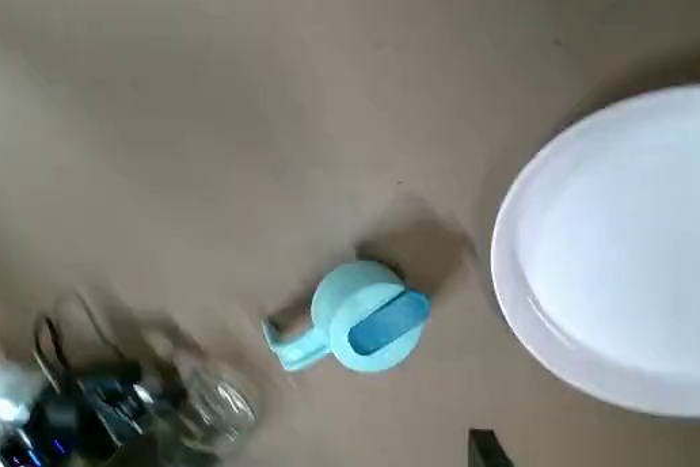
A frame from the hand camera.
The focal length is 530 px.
Query: How far laterally do the gripper fingers have to travel to be aligned with the round plate near (635, 236) in cm? Answer in a sentence.
Result: Relative to the jaws, the side-to-side position of the round plate near (635, 236) is 16.2 centimetres to the right.
Query: For the hand to aim right at the round plate near (635, 236), up or down according to its camera? Answer in a sentence.
Result: Per the wrist feed, pointing the jaws at the round plate near (635, 236) needs a move up.
Query: Approach-axis distance from fingertips to the round plate near (635, 236), please. In cm, please. Answer in a sentence.
Result: The approach depth from the fingertips to the round plate near (635, 236) is about 13.0 centimetres.
